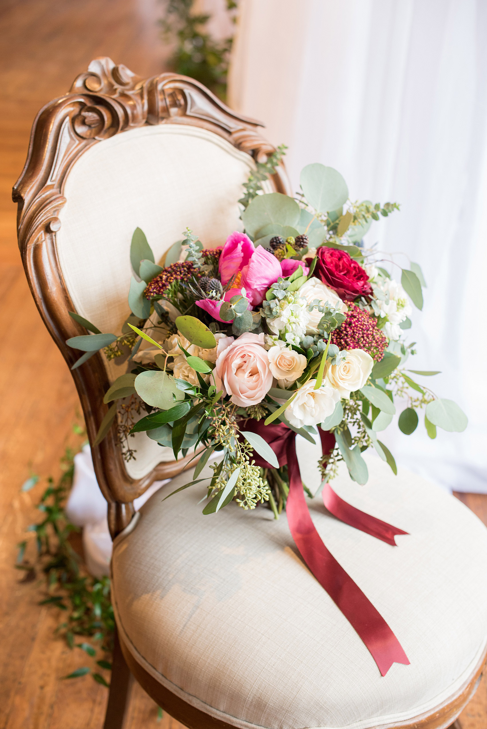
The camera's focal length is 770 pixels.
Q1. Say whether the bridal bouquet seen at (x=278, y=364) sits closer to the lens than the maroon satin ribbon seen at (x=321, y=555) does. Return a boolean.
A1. True

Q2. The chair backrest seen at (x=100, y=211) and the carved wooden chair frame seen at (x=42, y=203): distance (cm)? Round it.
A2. The actual distance between the chair backrest seen at (x=100, y=211) and the carved wooden chair frame seen at (x=42, y=203) is close to 7 centimetres.

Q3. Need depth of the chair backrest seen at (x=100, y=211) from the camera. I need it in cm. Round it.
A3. From the lens, the chair backrest seen at (x=100, y=211) is about 83 centimetres away.

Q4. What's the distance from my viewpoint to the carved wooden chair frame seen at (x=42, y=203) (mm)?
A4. Measured from the camera, the carved wooden chair frame seen at (x=42, y=203) is 787 millimetres away.

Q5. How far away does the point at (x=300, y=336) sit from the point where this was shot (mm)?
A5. In camera coordinates, the point at (x=300, y=336) has a depth of 701 millimetres.

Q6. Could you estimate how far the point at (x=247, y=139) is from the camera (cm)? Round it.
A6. Seen from the camera, the point at (x=247, y=139) lies at a depth of 94 centimetres.

